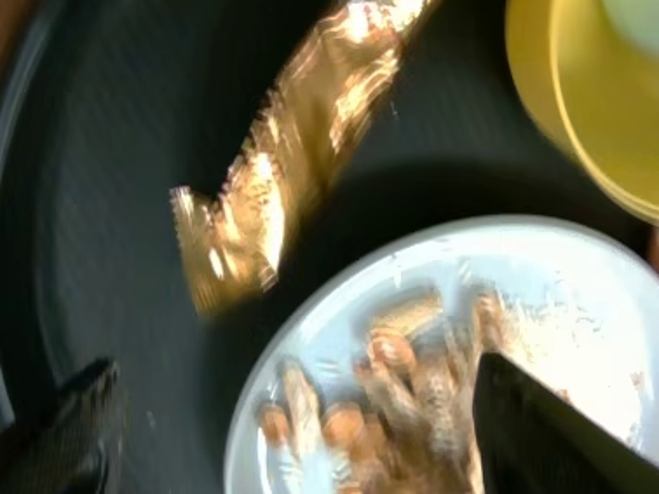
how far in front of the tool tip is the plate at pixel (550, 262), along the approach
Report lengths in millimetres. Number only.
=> 98
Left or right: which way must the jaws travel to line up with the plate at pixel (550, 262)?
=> right
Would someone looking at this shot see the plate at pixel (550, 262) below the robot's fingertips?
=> no
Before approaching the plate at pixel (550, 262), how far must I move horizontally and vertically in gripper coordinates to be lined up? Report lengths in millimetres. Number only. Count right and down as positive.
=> [88, 41]
